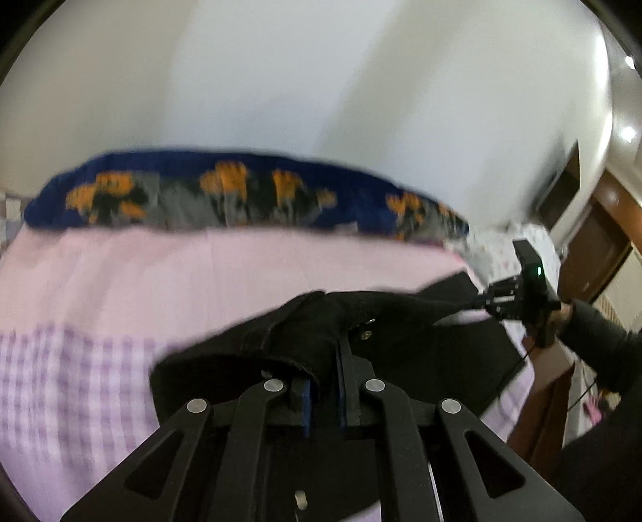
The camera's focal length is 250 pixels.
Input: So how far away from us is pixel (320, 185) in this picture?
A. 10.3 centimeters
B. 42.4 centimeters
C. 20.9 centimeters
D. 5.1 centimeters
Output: B
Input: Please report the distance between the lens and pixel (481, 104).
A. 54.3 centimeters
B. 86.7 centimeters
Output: A
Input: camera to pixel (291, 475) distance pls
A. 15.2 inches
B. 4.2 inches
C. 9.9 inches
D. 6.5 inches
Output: D
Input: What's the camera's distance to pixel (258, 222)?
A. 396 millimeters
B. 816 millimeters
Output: A
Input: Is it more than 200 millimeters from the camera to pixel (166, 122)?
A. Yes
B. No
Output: A
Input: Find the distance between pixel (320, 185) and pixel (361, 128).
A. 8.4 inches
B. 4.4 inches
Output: A
